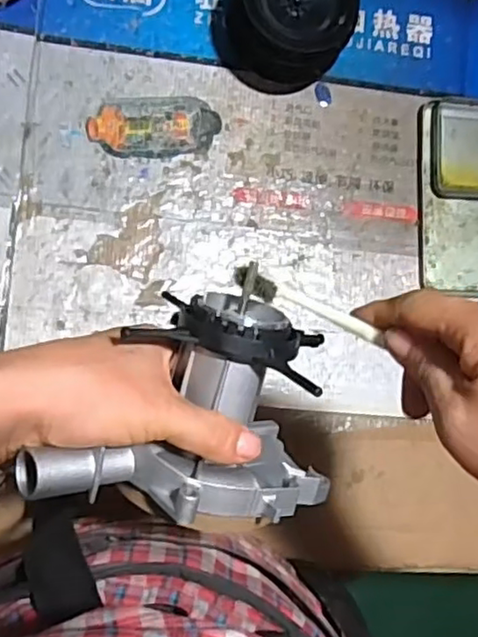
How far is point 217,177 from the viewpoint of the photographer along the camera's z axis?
618mm

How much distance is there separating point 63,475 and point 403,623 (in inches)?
47.23

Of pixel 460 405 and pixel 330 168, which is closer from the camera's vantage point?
pixel 460 405

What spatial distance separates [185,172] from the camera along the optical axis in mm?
615

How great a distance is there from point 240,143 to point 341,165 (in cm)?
10.1

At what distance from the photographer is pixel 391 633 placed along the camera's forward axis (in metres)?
1.292

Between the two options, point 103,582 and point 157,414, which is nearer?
point 157,414

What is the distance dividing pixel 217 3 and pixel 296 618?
0.543 m

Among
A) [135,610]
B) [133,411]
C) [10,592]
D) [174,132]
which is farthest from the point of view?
[174,132]

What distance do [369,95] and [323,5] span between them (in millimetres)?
112

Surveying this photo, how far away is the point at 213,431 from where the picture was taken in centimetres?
30.9

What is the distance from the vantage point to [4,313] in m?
0.581

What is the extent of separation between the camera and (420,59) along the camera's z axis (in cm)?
65.4

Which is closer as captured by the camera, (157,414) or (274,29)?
(157,414)

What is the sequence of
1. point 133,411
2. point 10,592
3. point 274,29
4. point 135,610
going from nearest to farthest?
point 135,610, point 133,411, point 10,592, point 274,29

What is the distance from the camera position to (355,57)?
0.644 meters

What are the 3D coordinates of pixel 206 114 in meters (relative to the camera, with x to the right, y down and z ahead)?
(-0.031, -0.194, 0.620)

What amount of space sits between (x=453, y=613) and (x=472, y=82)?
3.345 feet

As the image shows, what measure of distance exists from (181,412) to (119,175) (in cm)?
35.9

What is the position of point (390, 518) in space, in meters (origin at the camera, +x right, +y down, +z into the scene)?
(0.147, 0.193, 0.629)

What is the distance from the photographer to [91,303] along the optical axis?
592mm

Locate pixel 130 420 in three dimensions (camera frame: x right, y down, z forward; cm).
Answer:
(-5.0, 4.7, 29.5)

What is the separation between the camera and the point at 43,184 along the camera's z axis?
1.948 feet
